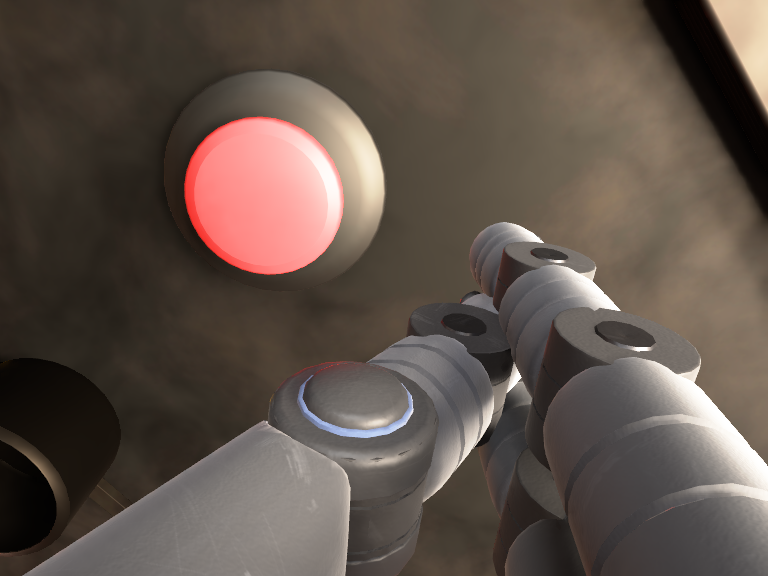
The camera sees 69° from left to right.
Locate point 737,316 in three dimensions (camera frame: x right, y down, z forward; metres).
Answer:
(0.188, 0.015, 0.297)

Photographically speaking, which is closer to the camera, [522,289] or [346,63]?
[522,289]

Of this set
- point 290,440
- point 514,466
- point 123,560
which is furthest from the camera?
point 514,466

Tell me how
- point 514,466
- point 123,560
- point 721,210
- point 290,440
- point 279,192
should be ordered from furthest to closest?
point 721,210 > point 279,192 > point 514,466 > point 290,440 > point 123,560

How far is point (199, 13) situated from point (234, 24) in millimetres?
16

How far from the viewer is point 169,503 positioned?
65 millimetres

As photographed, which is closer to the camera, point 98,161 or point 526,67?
point 526,67

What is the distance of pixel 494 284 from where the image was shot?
13.9 cm

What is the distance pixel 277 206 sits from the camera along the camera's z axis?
24.7cm

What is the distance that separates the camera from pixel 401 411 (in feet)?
0.28

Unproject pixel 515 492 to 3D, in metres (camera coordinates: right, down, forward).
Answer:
(0.024, 0.038, 0.103)

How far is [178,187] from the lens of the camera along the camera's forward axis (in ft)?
0.89

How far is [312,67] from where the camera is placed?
25.8cm

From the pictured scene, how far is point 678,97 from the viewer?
257 mm

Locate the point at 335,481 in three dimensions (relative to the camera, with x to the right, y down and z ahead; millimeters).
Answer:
(-6, 26, 74)

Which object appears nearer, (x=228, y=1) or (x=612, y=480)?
(x=612, y=480)

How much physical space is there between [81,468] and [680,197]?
0.34m

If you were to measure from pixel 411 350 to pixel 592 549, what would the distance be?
0.05m

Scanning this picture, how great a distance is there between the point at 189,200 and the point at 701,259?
25.3 centimetres

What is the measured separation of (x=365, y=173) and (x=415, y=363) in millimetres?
176

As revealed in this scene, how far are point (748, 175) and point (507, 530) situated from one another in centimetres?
24.4

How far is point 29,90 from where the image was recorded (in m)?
0.27

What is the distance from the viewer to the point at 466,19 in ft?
0.81
